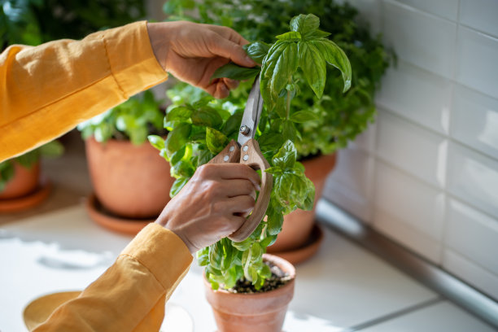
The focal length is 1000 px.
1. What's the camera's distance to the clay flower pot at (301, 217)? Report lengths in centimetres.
Around 151.7 centimetres
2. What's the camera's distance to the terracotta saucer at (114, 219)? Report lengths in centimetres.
Around 164.5 centimetres
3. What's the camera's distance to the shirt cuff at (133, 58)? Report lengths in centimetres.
Around 129.4 centimetres
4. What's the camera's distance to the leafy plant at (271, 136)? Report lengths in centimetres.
Around 120.5 centimetres
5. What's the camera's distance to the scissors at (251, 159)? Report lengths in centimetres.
Around 115.3 centimetres
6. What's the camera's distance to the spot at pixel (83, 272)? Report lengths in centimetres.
Around 151.6 centimetres
